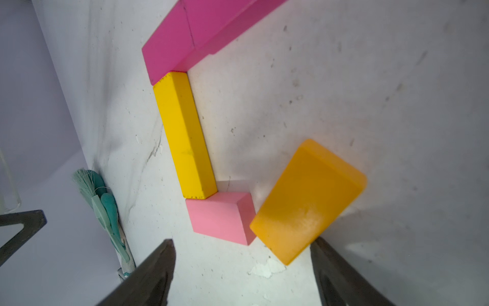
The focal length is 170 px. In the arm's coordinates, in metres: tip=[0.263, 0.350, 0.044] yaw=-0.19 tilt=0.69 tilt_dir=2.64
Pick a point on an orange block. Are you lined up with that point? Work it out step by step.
Orange block: pixel (308, 202)
Where the gripper would land, going straight down: (256, 232)
Gap right in the picture ≈ 0.029 m
Gap up in the picture ≈ 0.030 m
Picture right, in the arm's axes = (cos(yaw), sin(yaw)) = (cos(-0.19), sin(-0.19)) = (0.982, -0.189)
Picture up, in the arm's axes = (-sin(yaw), cos(yaw)) = (0.189, 0.982)
Move = gap right × picture right + gap up × picture up = 0.029 × (0.982, -0.189) + 0.030 × (0.189, 0.982) = (0.034, 0.024) m
Target = tip + move = (0.263, 0.350) + (0.034, 0.024) = (0.297, 0.374) m
Distance to move = √(0.034² + 0.024²) = 0.042 m
Lined up (within 0.02 m)? 0.042 ≥ 0.02, so no
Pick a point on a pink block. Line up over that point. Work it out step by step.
Pink block: pixel (222, 219)
Where the gripper would land, going straight down: (256, 232)
Gap right in the picture ≈ -0.029 m
Gap up in the picture ≈ -0.004 m
Picture right, in the arm's axes = (cos(yaw), sin(yaw)) = (cos(-0.19), sin(-0.19)) = (0.982, -0.189)
Picture up, in the arm's axes = (-sin(yaw), cos(yaw)) = (0.189, 0.982)
Move = gap right × picture right + gap up × picture up = -0.029 × (0.982, -0.189) + (-0.004) × (0.189, 0.982) = (-0.029, 0.002) m
Target = tip + move = (0.263, 0.350) + (-0.029, 0.002) = (0.234, 0.352) m
Distance to move = √((-0.029)² + 0.002²) = 0.029 m
Lined up to begin with (within 0.02 m)? 0.029 ≥ 0.02, so no
